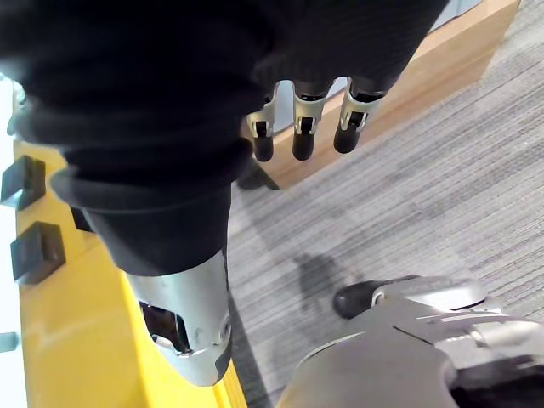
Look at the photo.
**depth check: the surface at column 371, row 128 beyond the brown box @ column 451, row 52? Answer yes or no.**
Yes.

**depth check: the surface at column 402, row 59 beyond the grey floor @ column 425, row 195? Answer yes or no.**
No.

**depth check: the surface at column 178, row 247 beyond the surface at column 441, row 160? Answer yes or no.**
No.

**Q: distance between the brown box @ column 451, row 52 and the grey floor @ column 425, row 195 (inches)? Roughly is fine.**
Around 11 in, point to point.

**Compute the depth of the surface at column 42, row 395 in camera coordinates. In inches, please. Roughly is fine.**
Estimated at 22 in.

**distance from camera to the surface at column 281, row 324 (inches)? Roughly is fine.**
Close to 25 in.

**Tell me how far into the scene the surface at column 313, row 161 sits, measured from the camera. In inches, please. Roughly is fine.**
Estimated at 25 in.

